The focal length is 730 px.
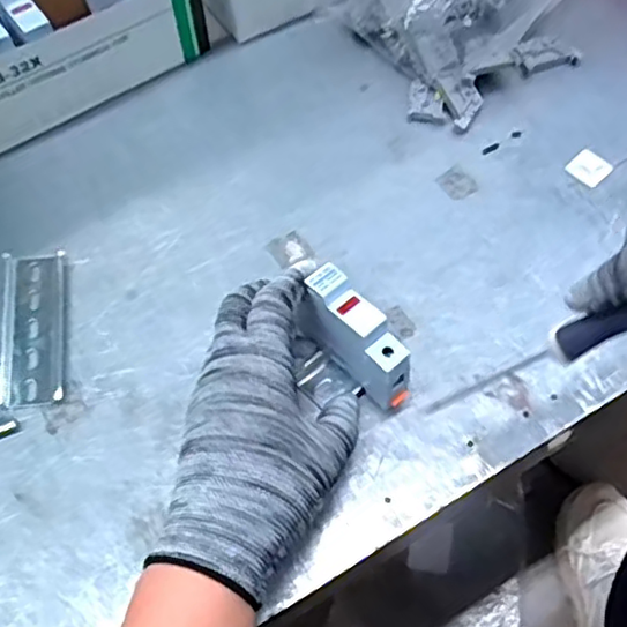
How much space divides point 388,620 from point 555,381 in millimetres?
445

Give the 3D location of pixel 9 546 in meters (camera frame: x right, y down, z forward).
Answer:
(-0.156, 0.120, 0.378)

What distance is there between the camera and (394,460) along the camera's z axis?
395 millimetres

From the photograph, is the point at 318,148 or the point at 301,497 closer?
the point at 301,497

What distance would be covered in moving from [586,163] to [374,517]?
28.1 cm

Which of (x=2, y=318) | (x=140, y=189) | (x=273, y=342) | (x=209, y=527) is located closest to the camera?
(x=209, y=527)

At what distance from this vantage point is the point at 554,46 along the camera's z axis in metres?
0.545

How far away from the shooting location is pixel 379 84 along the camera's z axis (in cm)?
53.9

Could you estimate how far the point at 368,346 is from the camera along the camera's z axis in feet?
1.220

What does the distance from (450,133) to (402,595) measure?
1.612ft

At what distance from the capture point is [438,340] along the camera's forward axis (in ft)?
1.420

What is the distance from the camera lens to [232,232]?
47.7 cm

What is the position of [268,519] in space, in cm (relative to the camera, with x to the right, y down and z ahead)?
(-2.0, 9.1, 31.9)

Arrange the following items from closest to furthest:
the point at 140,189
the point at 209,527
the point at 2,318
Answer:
the point at 209,527 → the point at 2,318 → the point at 140,189

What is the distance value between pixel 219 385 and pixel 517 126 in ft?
0.982

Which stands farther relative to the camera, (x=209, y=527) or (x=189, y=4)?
(x=189, y=4)

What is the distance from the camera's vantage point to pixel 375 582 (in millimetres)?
759

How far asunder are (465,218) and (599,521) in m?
0.430

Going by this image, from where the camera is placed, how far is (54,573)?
0.370 metres

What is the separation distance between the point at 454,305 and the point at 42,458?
0.251m

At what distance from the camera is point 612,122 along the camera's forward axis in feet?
1.675

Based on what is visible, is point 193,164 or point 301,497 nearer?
point 301,497

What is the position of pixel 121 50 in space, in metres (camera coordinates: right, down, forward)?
(-0.127, -0.175, 0.517)
